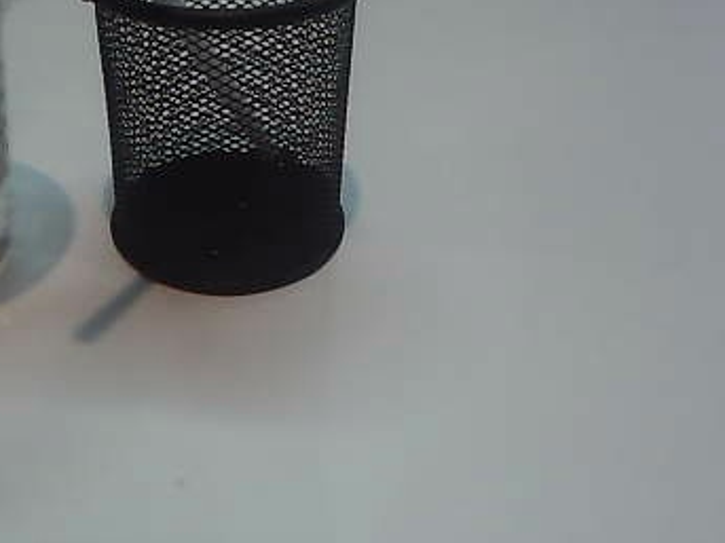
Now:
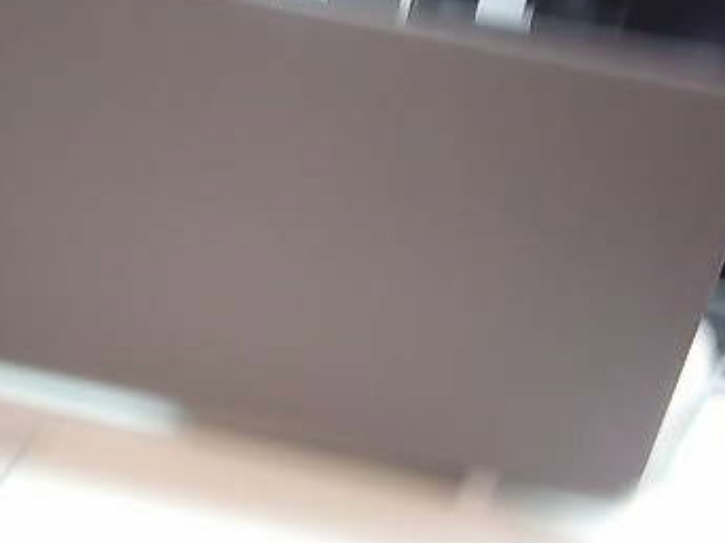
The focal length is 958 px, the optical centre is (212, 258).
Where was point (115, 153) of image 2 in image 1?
out of view
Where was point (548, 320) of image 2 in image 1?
out of view
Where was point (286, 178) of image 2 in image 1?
out of view
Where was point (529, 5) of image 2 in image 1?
out of view
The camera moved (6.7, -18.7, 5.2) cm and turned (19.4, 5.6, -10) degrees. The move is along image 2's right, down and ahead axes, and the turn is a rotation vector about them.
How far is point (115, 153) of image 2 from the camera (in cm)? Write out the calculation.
Same point in image 1: out of view, so can't triangulate
Estimated depth ≈ 65.0 cm
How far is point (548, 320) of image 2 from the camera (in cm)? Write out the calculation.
Same point in image 1: out of view, so can't triangulate
Estimated depth ≈ 64.7 cm
